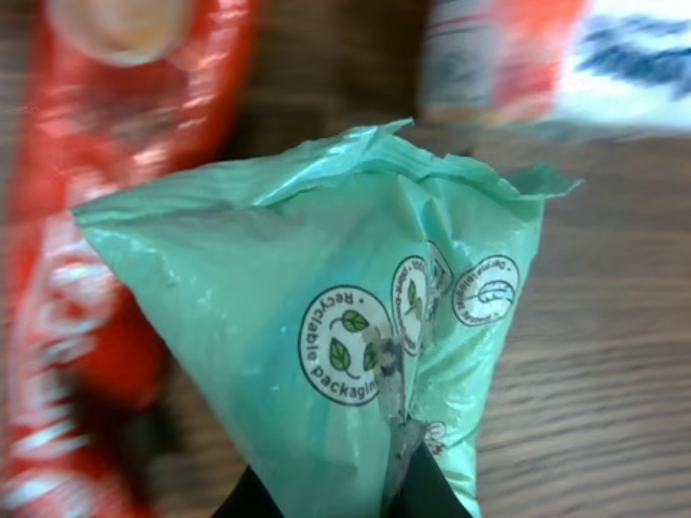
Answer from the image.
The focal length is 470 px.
The estimated depth of the surface at 82,394 from the camera is 3.3 inches.
The camera depth at the surface at 28,464 is 3.2 inches.
The surface at 22,376 appears at a camera distance of 3.2 inches.
From where the picture was taken, the surface at 88,212 is about 2.7 inches away.
